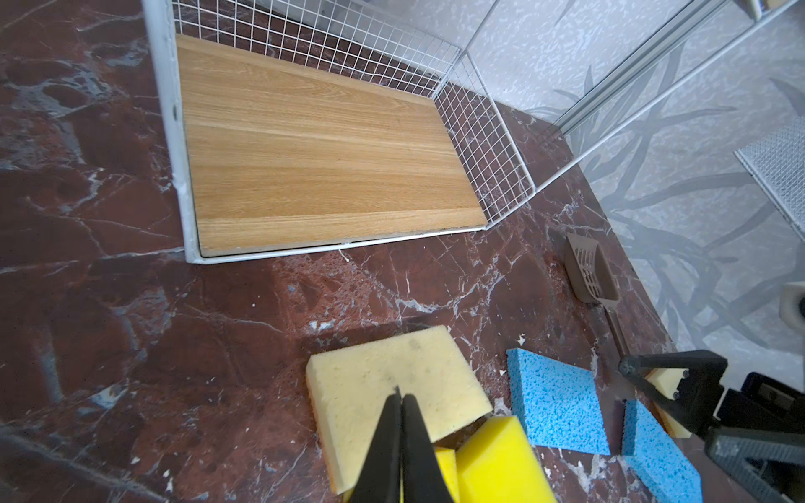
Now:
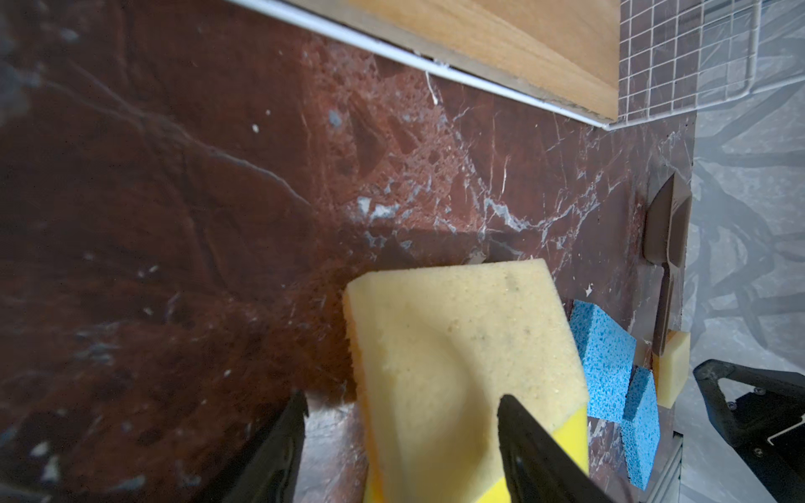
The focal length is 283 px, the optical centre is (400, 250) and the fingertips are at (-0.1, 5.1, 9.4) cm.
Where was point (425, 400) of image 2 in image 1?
[346, 413]
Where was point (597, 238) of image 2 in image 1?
[513, 299]
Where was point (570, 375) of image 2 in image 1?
[470, 394]
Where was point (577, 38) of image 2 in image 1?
[432, 196]
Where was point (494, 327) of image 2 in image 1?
[398, 371]
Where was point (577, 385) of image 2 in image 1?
[478, 400]
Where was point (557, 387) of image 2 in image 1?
[456, 402]
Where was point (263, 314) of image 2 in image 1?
[263, 394]
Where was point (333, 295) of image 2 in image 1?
[302, 378]
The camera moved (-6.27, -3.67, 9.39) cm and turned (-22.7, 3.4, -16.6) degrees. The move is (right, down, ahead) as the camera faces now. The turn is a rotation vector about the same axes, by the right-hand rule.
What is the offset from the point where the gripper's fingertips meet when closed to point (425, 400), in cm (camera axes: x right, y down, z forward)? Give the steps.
In image 1: (346, 413)
Lens distortion: small
Without the rotation = (346, 413) rotated by (22.7, -3.4, 16.6) degrees = (311, 267)
Disparity in y = 267 - 400 = -133 px
Pixels from centre = 267 - 250 = 17 px
Depth = (focal length * move down - pixels from centre * move ahead) / disparity = (283 * (-3.67) - 17 * 9.39) / (-133) = (-1038.61 - 159.63) / (-133) = -1198.24 / (-133) = 9.0 cm
Right of the camera ≈ 0.8 cm
Down from the camera ≈ 4.5 cm
Offset = (right, down, depth) - fingertips = (0.8, 4.5, 9.0) - (-0.1, 5.1, 9.4) = (0.9, -0.6, -0.4) cm
Is that point where the fingertips would close? yes
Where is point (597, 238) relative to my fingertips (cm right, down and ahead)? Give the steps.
In image 1: (513, 299)
Lens distortion: small
Without the rotation = (513, 299) rotated by (22.7, -3.4, 16.6) degrees = (491, 214)
Disparity in x = 491 - 597 = -106 px
Pixels from centre = 491 - 400 = 91 px
Depth = (focal length * move right - pixels from centre * move ahead) / disparity = (283 * (-6.27) - 91 * 9.39) / (-106) = (-1774.41 - 854.49) / (-106) = -2628.9 / (-106) = 24.8 cm
Right of the camera = (x - centre x) * depth / focal length = (597 - 400) * 24.8 / 283 = 17.3 cm
Down from the camera = (y - centre y) * depth / focal length = (238 - 250) * 24.8 / 283 = -1.1 cm
Offset = (right, down, depth) - fingertips = (17.3, -1.1, 24.8) - (-0.1, 5.1, 9.4) = (17.4, -6.2, 15.4) cm
Is that point where the fingertips would close? no
